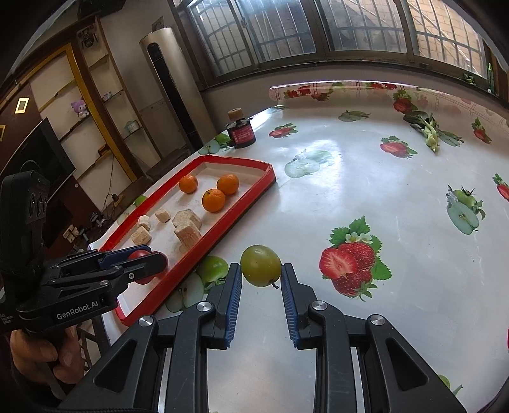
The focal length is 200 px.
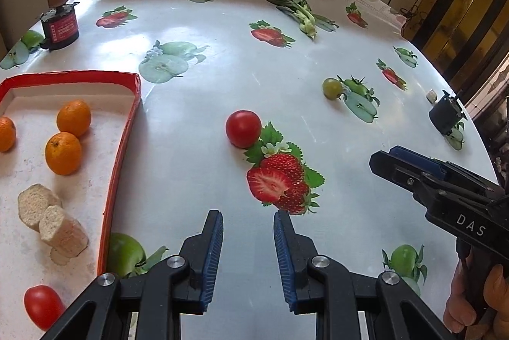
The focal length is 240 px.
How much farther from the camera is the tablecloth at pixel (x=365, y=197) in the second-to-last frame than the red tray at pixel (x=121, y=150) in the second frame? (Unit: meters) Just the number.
0.066
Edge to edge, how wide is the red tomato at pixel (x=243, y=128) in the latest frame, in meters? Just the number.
0.032
